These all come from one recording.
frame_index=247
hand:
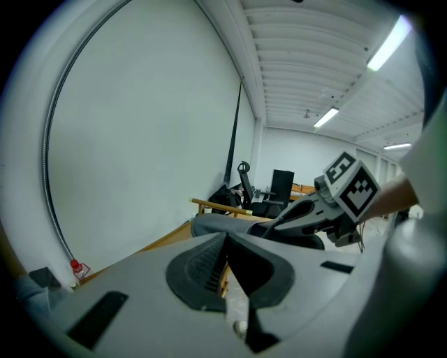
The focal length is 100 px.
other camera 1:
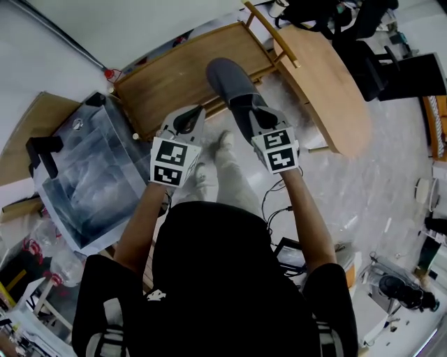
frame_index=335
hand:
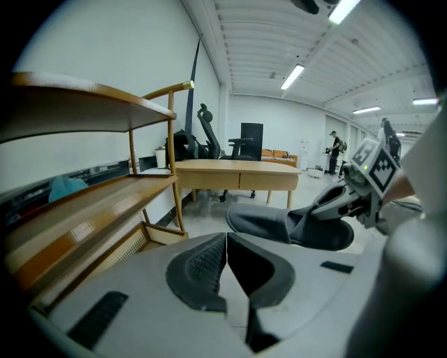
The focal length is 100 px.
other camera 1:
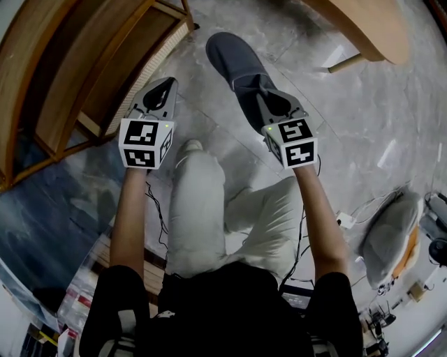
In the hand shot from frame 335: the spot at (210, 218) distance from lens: 0.85 meters
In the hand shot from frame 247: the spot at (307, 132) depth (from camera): 3.28 meters
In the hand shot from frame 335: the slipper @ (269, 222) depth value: 0.20 meters
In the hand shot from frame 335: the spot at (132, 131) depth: 0.37 meters
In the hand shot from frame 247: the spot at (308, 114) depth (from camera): 2.10 meters
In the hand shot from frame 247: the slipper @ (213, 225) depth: 0.22 meters
